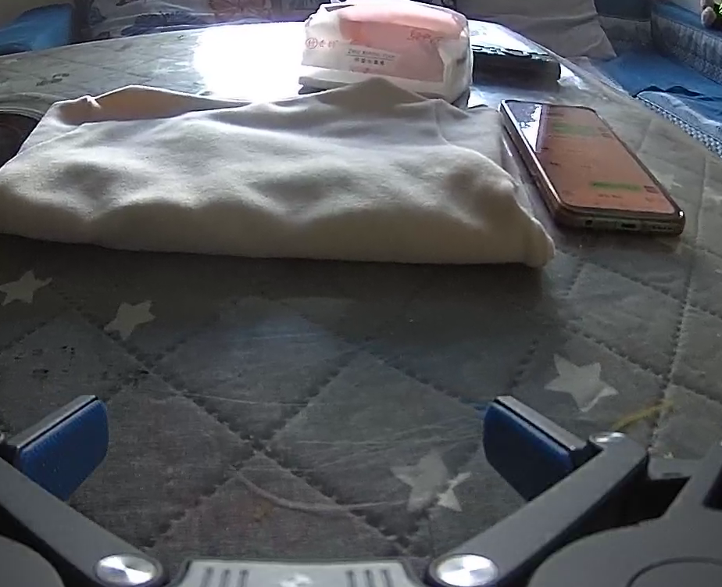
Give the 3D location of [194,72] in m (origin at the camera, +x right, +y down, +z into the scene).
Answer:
(-0.142, -0.192, 0.462)

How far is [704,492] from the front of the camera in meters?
0.07

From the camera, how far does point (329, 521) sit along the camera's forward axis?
0.485 ft

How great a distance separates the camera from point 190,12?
1.59 m

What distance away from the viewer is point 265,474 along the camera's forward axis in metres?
0.16

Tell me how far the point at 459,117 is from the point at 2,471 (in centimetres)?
29.4

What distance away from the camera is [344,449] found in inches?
6.59

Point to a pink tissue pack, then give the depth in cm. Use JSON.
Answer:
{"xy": [386, 44], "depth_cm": 38.9}

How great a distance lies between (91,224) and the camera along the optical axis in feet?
0.75

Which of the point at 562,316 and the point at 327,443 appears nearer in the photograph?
the point at 327,443

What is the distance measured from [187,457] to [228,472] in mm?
14

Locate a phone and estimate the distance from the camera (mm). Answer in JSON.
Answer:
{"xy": [584, 165], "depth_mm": 311}

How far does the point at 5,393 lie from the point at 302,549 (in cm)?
11.6

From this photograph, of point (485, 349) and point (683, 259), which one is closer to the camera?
point (485, 349)

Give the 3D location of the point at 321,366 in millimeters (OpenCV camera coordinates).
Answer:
(-13, 25, 194)

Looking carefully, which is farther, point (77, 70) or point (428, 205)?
point (77, 70)

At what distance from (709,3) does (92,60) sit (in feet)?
7.71

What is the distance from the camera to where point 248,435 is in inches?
6.66

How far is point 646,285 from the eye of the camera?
0.24 metres
